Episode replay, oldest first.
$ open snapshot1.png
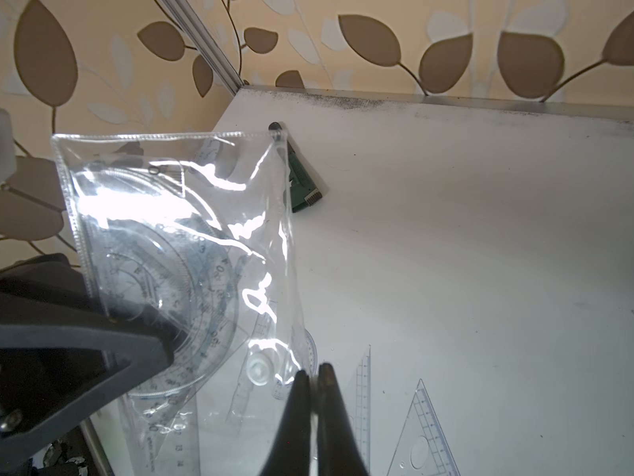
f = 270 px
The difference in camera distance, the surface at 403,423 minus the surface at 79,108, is -8.5 inches.
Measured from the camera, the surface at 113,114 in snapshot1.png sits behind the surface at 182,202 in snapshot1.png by 17.1 inches.
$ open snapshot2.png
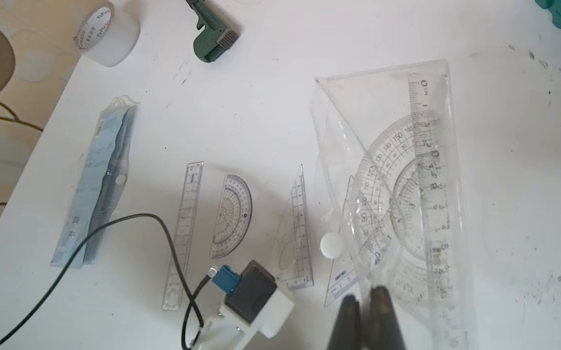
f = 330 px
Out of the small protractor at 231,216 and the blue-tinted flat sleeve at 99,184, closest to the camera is the small protractor.
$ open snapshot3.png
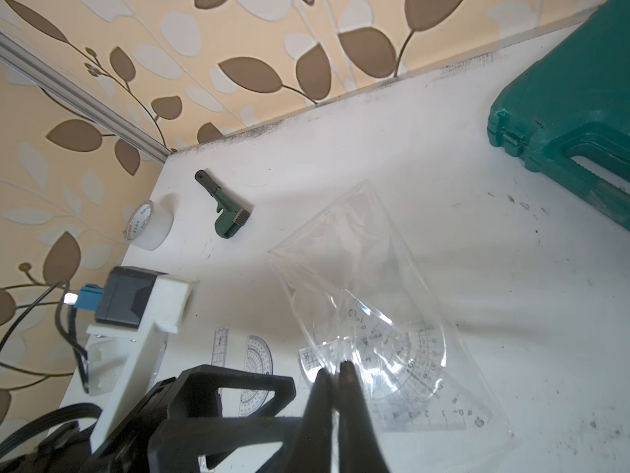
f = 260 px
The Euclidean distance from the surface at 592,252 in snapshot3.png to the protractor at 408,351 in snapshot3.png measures 7.2 inches.
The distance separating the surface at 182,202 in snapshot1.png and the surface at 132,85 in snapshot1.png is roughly 24.8 inches.
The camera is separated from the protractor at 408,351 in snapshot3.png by 10.4 inches.
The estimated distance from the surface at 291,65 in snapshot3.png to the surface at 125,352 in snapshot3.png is 17.8 inches.
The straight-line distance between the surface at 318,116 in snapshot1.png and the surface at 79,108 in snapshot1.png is 18.6 inches.
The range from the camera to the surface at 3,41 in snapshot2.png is 27.4 inches.
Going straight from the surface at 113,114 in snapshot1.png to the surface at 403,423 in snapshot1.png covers 28.5 inches.
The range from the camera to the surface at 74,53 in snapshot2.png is 30.5 inches.
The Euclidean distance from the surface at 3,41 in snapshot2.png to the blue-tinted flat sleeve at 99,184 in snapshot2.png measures 14.1 inches.
